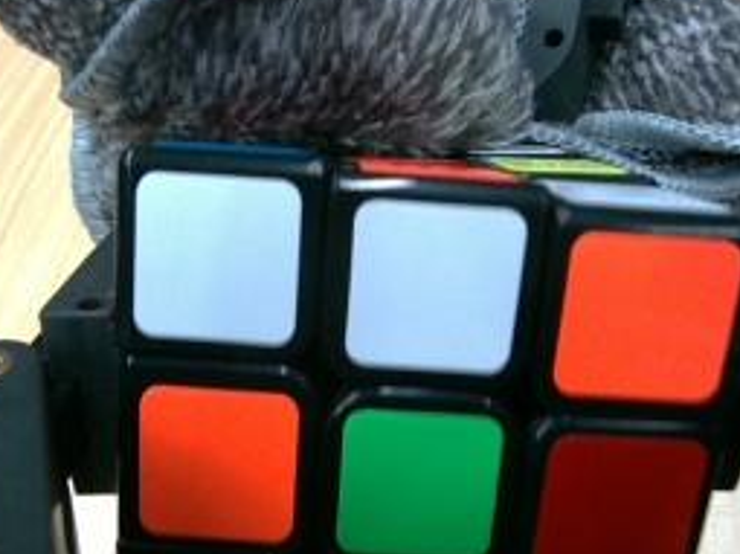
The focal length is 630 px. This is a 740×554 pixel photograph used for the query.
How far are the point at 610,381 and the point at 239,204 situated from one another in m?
0.042

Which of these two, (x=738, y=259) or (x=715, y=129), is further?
(x=715, y=129)

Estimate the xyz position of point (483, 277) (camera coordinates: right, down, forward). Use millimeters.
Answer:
(11, 0, 64)

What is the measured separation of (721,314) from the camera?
0.065 meters

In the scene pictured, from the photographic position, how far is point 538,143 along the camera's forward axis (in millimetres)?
101

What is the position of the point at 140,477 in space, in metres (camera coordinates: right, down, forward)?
(-0.025, 0.022, 0.068)

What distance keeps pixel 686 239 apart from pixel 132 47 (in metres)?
0.069

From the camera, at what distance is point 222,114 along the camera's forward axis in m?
0.083

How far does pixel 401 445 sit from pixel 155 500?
0.091 feet

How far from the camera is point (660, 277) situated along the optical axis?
6.4 centimetres

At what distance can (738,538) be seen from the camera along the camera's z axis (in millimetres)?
168

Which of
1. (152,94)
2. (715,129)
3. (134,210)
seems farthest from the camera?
(715,129)

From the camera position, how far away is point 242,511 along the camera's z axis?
0.069 metres

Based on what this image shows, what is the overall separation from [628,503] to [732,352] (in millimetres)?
19

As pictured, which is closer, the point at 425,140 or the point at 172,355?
the point at 172,355

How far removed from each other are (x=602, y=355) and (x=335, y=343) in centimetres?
2.7

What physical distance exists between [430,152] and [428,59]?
0.55 inches

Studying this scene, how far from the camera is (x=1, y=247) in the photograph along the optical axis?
10.95 inches

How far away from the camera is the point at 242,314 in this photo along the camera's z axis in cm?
6.5

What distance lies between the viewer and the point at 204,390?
2.61 inches

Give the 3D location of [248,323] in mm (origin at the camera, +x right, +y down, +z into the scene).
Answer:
(-13, 5, 65)

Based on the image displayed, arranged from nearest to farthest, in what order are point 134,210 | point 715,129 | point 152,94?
point 134,210 → point 152,94 → point 715,129

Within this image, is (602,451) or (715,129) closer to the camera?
(602,451)
